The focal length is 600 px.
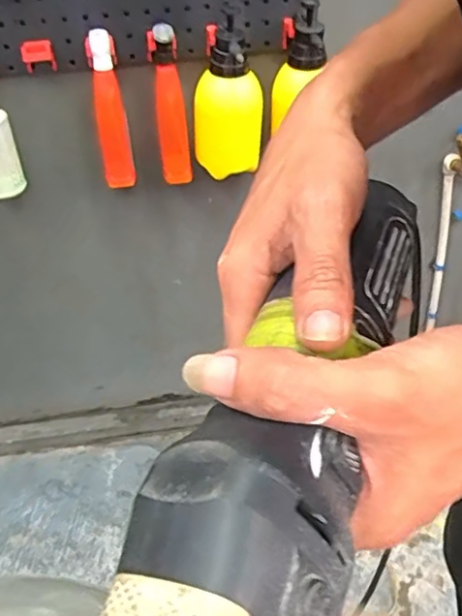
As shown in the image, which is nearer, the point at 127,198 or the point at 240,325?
the point at 240,325

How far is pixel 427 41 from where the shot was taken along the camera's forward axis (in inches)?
13.32

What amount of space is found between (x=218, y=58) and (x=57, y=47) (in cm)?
29.3

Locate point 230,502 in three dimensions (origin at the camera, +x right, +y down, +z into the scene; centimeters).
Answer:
(0.0, 6.2, 19.2)

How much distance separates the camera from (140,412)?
5.201 feet

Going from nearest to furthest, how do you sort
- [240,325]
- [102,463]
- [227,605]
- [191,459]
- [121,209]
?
[227,605], [191,459], [240,325], [121,209], [102,463]

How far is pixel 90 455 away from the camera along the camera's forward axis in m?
1.510

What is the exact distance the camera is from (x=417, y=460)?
221 mm

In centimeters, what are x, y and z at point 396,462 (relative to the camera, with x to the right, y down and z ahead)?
(6.1, 5.7, 22.4)

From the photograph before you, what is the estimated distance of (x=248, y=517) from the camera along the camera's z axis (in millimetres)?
191

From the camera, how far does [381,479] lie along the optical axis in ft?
0.749

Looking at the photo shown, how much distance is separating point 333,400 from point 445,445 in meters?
0.045

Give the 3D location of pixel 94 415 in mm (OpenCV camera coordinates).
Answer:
(-349, 276, 1533)

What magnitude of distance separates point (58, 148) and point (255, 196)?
1.093 metres

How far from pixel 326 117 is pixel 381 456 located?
0.535 ft

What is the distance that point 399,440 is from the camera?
21.9cm

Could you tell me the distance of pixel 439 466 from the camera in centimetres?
22.0

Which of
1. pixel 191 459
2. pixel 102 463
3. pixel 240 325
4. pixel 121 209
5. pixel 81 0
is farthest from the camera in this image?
pixel 102 463

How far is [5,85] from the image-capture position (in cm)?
107.3

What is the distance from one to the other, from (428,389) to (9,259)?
4.160ft

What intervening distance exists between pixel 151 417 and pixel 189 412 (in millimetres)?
104

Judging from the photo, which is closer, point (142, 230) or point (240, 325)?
point (240, 325)

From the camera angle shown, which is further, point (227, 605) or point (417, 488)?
point (417, 488)
